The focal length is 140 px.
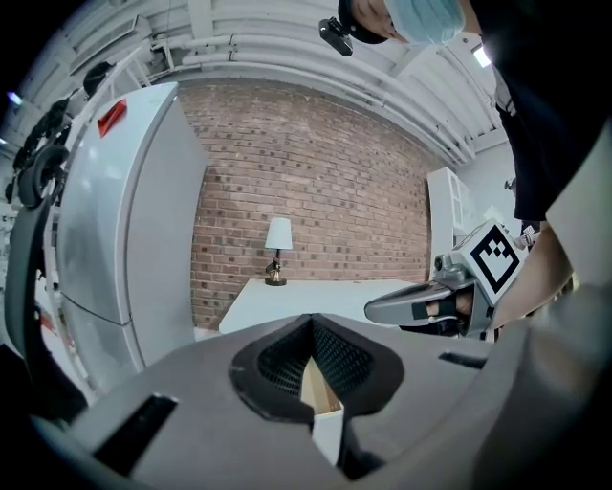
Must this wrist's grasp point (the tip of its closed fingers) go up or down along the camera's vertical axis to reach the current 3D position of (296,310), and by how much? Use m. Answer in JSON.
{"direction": "down", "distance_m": 0.193}

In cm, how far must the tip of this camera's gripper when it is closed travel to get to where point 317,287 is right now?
76.9

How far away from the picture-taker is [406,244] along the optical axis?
127.1 cm

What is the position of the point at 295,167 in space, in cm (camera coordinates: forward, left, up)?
(98.2, 10.4, 57.7)

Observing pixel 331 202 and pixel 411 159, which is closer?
pixel 331 202

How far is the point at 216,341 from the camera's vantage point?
0.061 m

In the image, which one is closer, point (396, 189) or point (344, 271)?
point (344, 271)

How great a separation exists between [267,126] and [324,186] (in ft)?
2.187

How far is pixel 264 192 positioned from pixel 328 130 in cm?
80.4

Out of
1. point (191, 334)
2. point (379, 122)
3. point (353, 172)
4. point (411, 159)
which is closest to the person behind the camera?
point (191, 334)

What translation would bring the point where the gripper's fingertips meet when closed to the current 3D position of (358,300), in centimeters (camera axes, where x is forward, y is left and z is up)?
(54.8, -23.0, -21.7)

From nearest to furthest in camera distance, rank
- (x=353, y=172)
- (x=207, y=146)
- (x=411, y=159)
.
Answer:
(x=207, y=146)
(x=353, y=172)
(x=411, y=159)

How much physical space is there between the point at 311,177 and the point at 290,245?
1.807 ft

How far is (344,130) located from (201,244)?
58.79 inches

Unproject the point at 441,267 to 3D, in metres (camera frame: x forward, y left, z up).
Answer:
(0.162, -0.188, -0.031)

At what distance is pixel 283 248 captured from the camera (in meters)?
0.800

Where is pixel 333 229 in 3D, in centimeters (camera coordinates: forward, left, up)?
(105.8, -17.9, 12.1)

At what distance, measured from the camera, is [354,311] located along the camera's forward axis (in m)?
0.534

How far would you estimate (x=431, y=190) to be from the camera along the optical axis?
128.5 cm

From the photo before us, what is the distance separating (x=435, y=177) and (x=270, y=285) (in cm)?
195.8

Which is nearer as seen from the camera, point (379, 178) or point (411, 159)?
point (379, 178)

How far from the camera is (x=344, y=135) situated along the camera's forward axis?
109.5 cm

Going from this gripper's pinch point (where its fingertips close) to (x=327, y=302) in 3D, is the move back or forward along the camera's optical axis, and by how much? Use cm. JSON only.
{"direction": "forward", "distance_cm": 50.8}

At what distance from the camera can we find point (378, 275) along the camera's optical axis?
3.848ft

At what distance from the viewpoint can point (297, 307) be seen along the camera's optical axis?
0.542 meters

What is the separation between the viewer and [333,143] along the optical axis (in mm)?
1063

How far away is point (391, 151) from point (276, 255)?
5.055 ft
